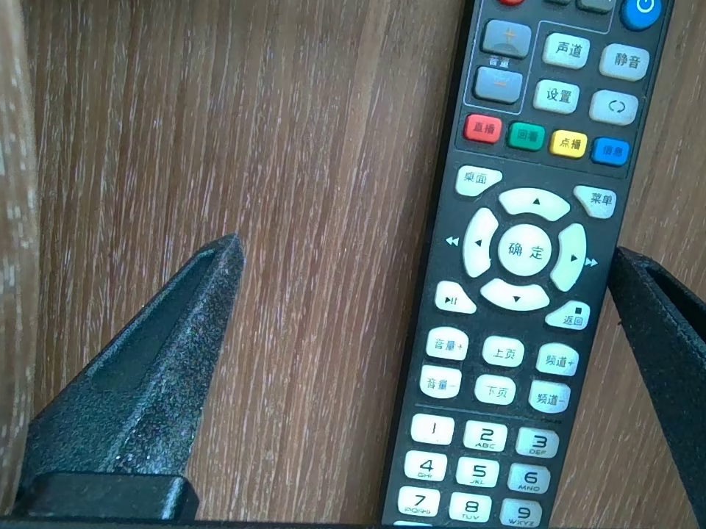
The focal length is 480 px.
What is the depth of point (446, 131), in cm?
12.5
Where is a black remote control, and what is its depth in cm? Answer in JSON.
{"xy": [560, 56], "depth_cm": 11.6}
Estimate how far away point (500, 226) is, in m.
0.124
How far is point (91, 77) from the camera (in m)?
0.130
